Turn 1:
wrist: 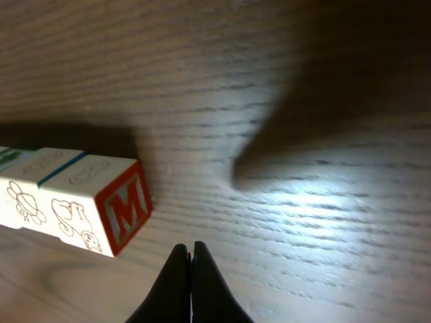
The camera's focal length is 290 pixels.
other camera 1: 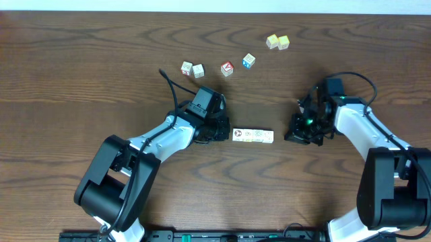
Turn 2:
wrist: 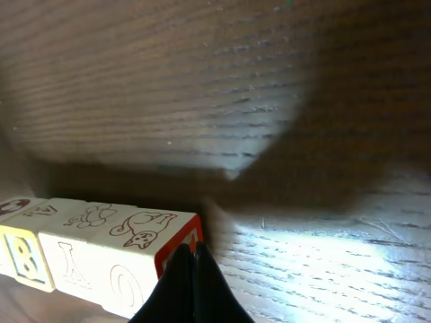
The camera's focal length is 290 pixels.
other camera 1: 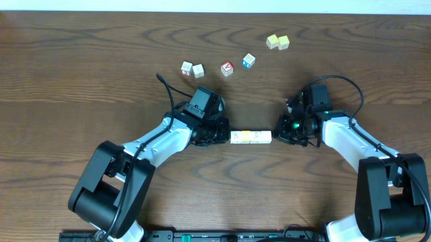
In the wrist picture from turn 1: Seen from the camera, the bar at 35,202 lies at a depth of 4.4 in.
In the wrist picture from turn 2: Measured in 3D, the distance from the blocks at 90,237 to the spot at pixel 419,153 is 4.1 in.
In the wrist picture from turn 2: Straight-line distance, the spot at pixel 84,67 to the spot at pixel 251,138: 2.9 in.
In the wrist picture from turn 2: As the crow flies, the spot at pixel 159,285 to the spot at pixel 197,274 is 0.4 in.
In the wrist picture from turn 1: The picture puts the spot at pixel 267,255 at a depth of 4.8 in.
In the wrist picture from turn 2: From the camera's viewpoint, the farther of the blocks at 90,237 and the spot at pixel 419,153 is the blocks at 90,237.
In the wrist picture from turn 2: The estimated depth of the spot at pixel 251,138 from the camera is 3.7 in.
